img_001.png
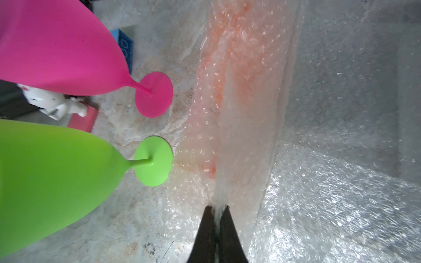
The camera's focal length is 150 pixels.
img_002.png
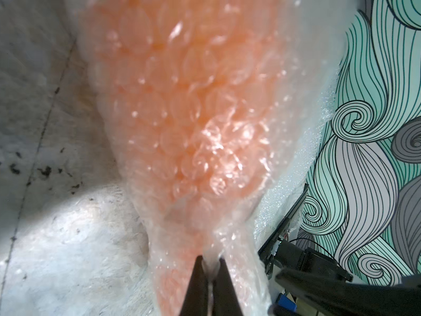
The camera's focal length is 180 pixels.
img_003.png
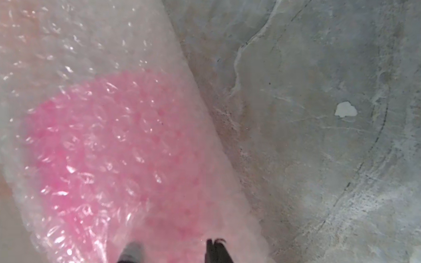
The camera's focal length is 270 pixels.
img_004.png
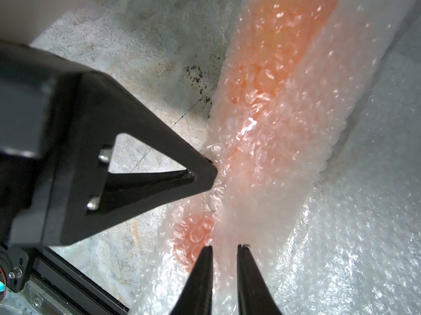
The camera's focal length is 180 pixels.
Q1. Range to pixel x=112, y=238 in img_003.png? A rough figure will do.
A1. about 10 centimeters

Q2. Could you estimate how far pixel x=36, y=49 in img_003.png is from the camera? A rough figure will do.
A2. about 10 centimeters

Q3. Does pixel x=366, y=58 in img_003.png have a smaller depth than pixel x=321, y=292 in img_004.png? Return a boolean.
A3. true

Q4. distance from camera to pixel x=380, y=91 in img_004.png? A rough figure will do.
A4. about 14 centimeters

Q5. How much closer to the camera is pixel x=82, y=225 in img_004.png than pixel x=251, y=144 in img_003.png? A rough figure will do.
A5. 9 centimeters

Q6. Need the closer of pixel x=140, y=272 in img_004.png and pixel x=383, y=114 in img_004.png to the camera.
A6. pixel x=383, y=114 in img_004.png

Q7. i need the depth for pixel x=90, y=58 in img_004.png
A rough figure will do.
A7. about 21 centimeters

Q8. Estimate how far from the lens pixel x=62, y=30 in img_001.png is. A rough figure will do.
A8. about 10 centimeters

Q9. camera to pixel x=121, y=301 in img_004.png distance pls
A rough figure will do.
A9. about 24 centimeters

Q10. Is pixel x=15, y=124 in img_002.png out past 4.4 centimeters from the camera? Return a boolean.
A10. true

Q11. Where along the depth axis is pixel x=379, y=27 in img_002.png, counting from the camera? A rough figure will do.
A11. about 46 centimeters

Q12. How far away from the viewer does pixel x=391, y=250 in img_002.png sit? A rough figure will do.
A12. about 56 centimeters

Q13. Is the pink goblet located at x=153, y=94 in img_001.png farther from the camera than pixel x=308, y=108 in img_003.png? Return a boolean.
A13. true

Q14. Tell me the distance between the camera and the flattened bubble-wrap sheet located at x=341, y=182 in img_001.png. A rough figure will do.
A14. about 17 centimeters

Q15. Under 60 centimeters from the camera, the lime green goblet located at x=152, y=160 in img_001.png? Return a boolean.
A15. true

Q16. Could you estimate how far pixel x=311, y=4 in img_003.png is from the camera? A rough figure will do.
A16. about 14 centimeters

